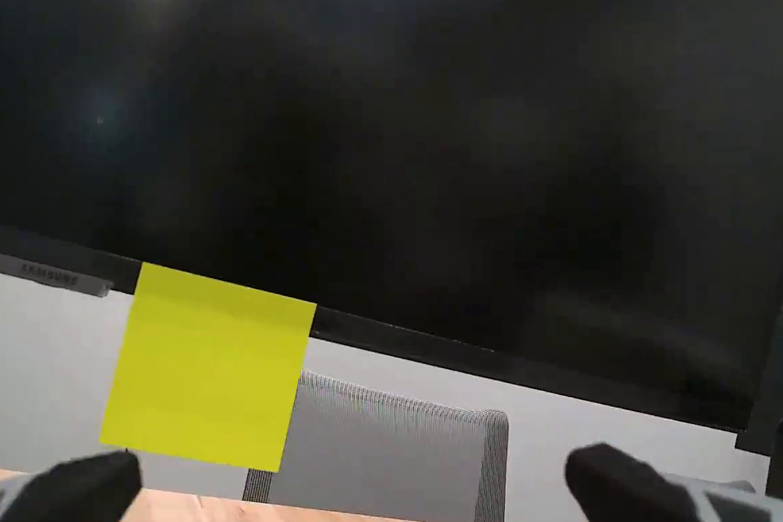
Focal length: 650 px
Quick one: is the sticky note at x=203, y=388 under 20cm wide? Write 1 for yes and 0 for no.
1
